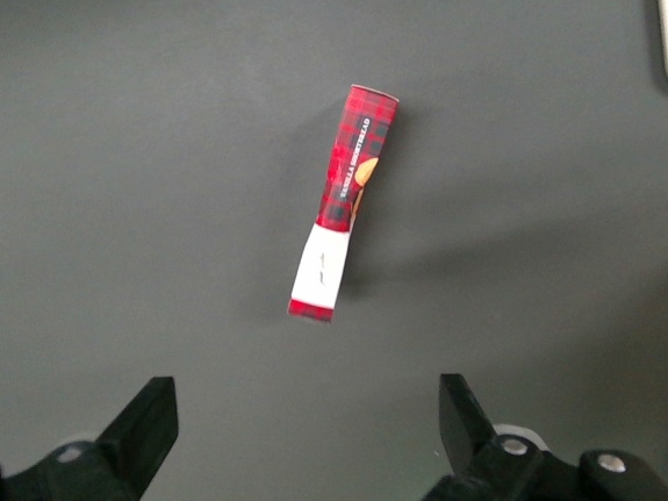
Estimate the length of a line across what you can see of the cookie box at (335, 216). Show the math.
True size ~ 20.5 cm
Edges: (305, 316), (375, 91)
Size in pixels = sqrt((375 - 305)**2 + (316 - 91)**2) = 236 px
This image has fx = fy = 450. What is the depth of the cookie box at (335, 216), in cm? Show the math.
Depth = focal length * true size / size in pixels = 450 * 20.5 / 236 = 39.1 cm
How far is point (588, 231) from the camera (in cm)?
48.5
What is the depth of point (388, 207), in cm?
48.4
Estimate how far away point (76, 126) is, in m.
0.47
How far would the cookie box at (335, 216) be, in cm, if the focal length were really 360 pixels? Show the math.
Depth = focal length * true size / size in pixels = 360 * 20.5 / 236 = 31.3 cm
